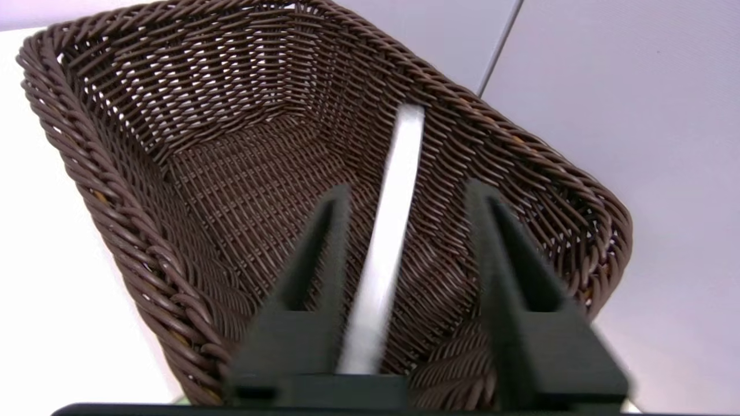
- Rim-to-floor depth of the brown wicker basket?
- 9 centimeters
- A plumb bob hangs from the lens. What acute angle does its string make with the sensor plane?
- 49 deg
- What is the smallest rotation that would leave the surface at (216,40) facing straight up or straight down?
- 79 deg
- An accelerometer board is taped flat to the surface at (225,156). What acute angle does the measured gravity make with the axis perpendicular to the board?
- 5 deg
